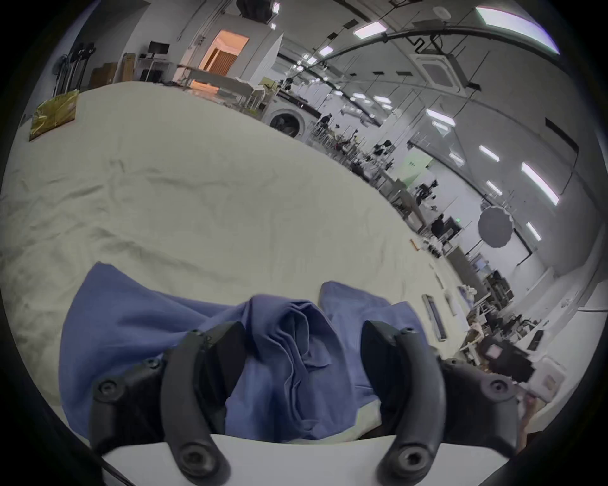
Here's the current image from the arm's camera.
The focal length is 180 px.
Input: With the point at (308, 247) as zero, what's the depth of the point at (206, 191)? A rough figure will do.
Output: -55 millimetres.
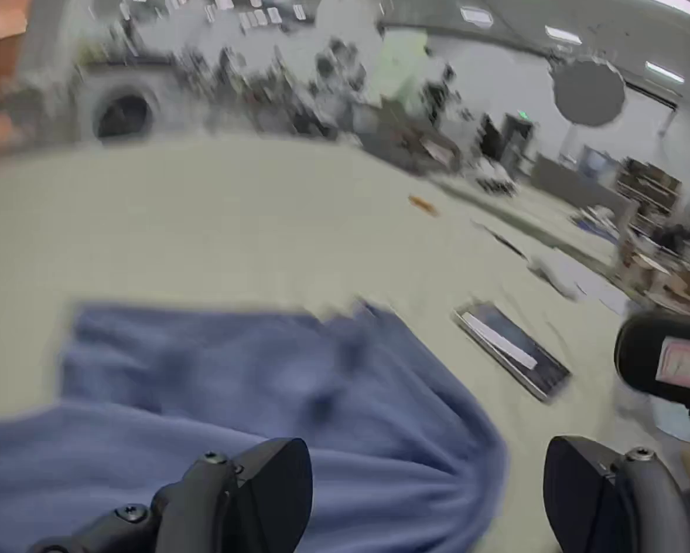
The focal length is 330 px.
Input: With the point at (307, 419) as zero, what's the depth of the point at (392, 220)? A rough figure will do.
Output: 417 millimetres.
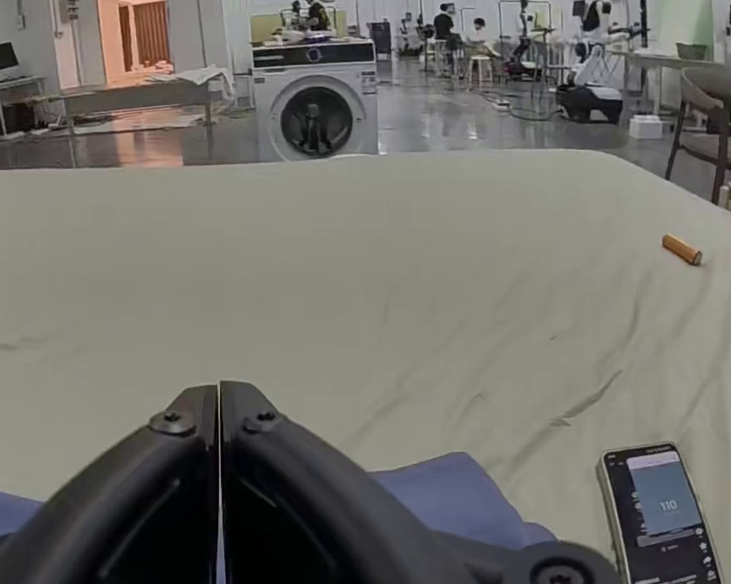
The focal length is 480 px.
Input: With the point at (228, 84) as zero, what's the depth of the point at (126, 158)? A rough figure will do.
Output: 1568 millimetres.
